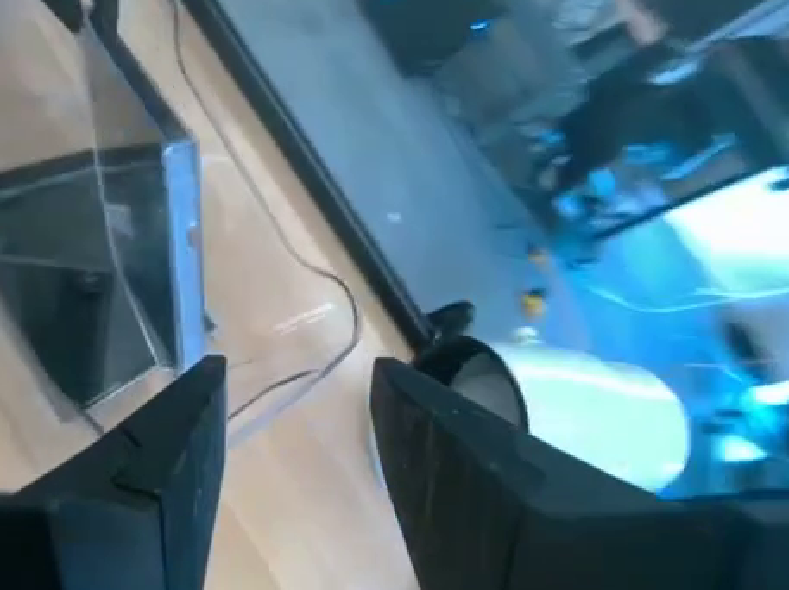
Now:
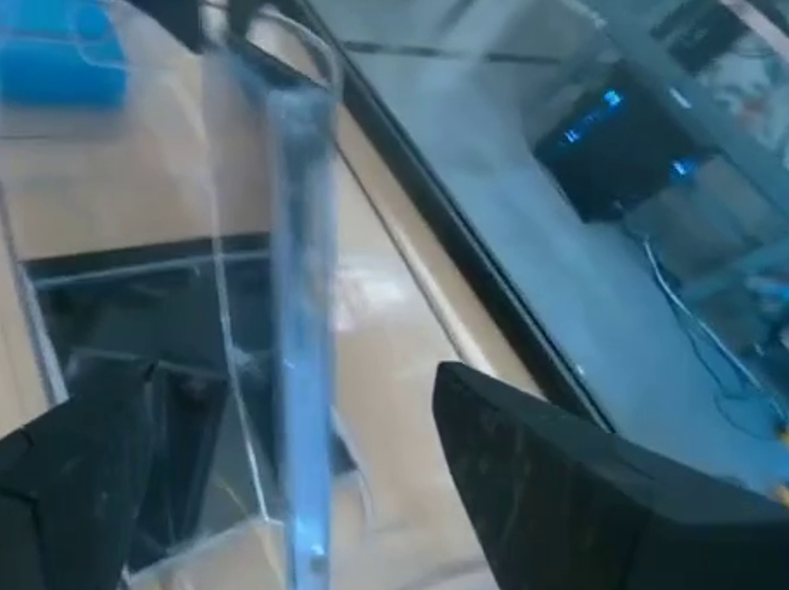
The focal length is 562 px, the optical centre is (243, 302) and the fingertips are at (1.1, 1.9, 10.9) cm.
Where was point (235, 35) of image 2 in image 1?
[107, 25]
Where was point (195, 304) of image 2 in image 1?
[78, 211]
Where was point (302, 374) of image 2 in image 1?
[186, 275]
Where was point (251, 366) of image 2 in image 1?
[131, 259]
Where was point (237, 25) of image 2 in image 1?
[108, 11]
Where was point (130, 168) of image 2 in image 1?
out of view
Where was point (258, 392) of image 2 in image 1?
[139, 279]
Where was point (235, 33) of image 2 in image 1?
[106, 22]
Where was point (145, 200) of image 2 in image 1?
[17, 121]
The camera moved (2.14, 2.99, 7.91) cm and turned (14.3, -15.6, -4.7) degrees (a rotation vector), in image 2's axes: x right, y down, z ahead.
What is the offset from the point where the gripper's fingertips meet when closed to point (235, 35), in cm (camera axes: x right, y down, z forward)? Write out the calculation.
Same point in image 1: (107, 25)
Lens distortion: small
Without the rotation = (107, 25) rotated by (-14.3, 15.6, 4.7) degrees = (283, 185)
Disparity in y = 185 − 35 = 150 px
Pixels from centre = 185 − 302 = -117 px
Depth = (focal length × move down − pixels from centre × move ahead) / disparity = (562 × 2.99 − (-117) × 7.91) / 150 = (1680.38 − (-925.47)) / 150 = 2605.85 / 150 = 17.4 cm
Right of the camera = (x − centre x) × depth / focal length = (235 − 243) × 17.4 / 562 = -0.2 cm
Down from the camera = (y − centre y) × depth / focal length = (35 − 302) × 17.4 / 562 = -8.3 cm
From the fingertips = (right, down, depth) − fingertips = (-0.2, -8.3, 17.4) − (1.1, 1.9, 10.9) = (-1.3, -10.2, 6.5) cm
Is that point where the fingertips would close? no
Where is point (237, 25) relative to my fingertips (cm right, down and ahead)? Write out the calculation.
Same point in image 1: (108, 11)
Lens distortion: small
Without the rotation = (108, 11) rotated by (-14.3, 15.6, 4.7) degrees = (285, 173)
Disparity in y = 173 − 25 = 148 px
Pixels from centre = 173 − 302 = -129 px
Depth = (focal length × move down − pixels from centre × move ahead) / disparity = (562 × 2.99 − (-129) × 7.91) / 148 = (1680.38 − (-1020.39)) / 148 = 2700.77 / 148 = 18.2 cm
Right of the camera = (x − centre x) × depth / focal length = (237 − 243) × 18.2 / 562 = -0.2 cm
Down from the camera = (y − centre y) × depth / focal length = (25 − 302) × 18.2 / 562 = -9.0 cm
From the fingertips = (right, down, depth) − fingertips = (-0.2, -9.0, 18.2) − (1.1, 1.9, 10.9) = (-1.3, -10.9, 7.3) cm
Is that point where the fingertips would close? no
